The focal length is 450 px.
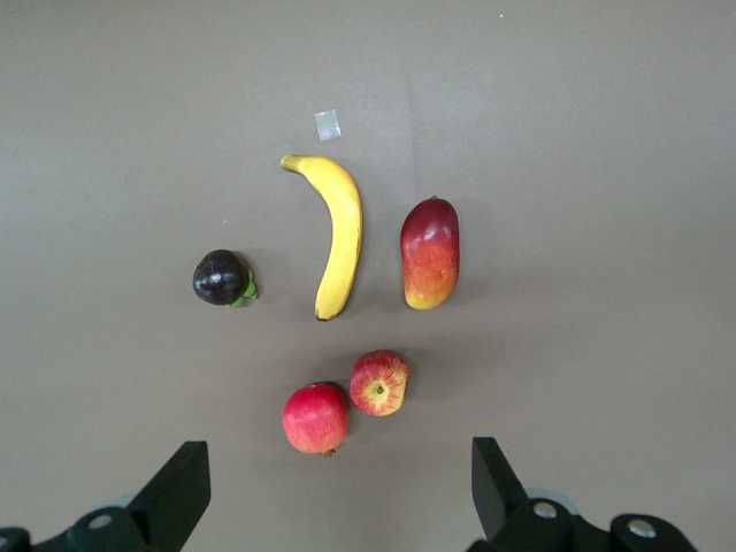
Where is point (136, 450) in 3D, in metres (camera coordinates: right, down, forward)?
(-0.312, 0.224, 0.586)

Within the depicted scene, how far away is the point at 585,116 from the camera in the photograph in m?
0.475

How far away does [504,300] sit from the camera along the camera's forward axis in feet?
1.699

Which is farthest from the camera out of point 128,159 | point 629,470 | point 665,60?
point 629,470

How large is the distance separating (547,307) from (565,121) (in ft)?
0.678

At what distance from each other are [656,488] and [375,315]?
41.2 centimetres

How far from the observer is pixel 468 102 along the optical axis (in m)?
0.480

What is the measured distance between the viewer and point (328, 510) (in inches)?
23.06

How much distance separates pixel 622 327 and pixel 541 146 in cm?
22.9

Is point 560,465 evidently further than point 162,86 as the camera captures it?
Yes

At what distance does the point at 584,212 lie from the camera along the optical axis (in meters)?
0.493

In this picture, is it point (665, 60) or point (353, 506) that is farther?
point (353, 506)

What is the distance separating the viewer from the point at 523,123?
48.0 centimetres

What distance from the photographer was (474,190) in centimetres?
49.7

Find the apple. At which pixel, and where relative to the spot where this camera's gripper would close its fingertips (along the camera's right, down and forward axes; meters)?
(381,382), offset (0.021, 0.047, 0.317)

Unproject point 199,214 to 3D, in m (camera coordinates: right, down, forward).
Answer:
(-0.202, -0.078, 0.521)

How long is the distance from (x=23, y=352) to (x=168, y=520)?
596 mm

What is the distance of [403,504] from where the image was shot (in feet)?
1.892
